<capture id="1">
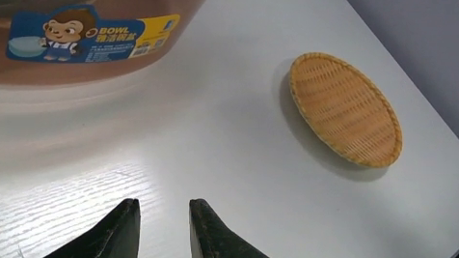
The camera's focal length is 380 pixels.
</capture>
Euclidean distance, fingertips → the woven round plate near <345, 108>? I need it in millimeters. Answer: 431 millimeters
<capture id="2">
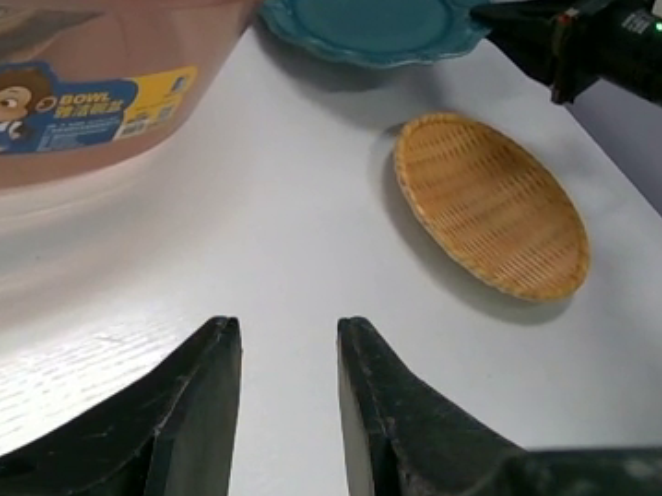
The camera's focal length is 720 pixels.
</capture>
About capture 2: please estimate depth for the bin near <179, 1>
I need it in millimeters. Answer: 287 millimeters
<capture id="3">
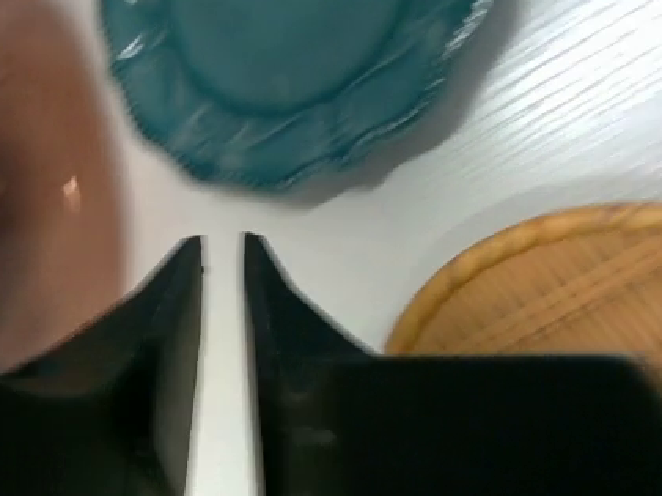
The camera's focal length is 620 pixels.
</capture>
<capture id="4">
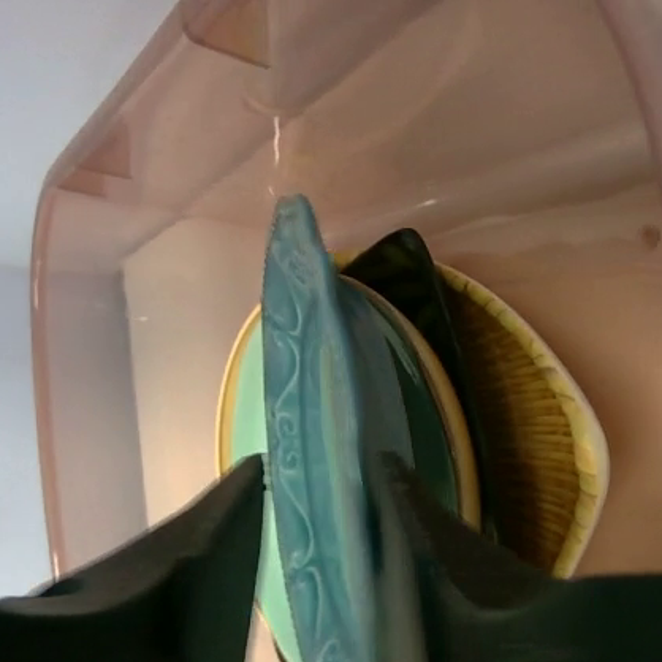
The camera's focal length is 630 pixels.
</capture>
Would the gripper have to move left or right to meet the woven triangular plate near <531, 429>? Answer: right
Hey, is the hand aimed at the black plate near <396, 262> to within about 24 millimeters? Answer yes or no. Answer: no
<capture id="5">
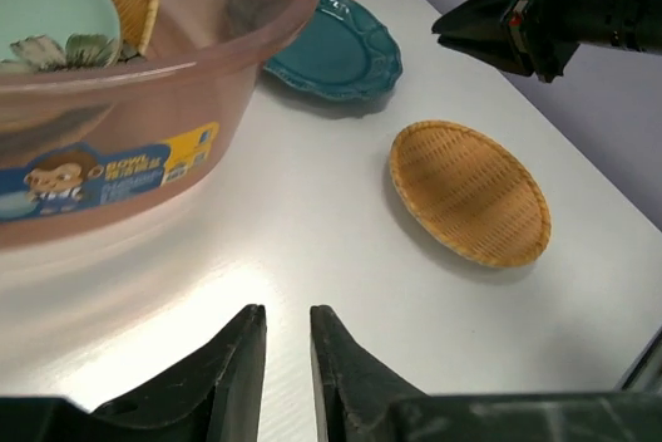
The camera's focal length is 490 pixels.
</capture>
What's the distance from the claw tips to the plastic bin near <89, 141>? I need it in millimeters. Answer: 161 millimeters
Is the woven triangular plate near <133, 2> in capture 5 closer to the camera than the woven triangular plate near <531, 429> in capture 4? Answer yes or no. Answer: no
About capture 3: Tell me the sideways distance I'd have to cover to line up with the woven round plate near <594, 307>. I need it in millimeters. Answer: right: 117 millimeters
